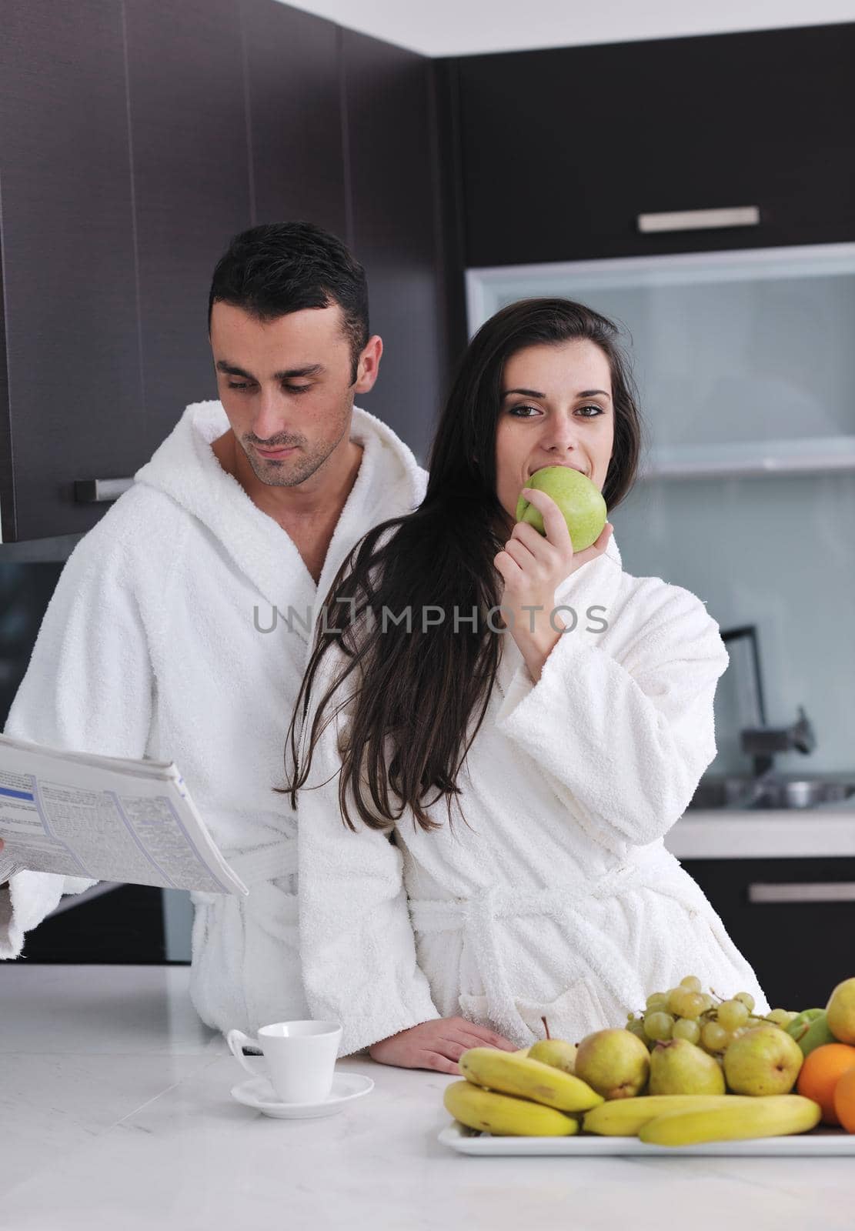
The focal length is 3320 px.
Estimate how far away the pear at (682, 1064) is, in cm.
297.4
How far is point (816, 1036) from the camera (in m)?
3.030
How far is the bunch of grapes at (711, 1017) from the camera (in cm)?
301.8
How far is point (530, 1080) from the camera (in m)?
2.980
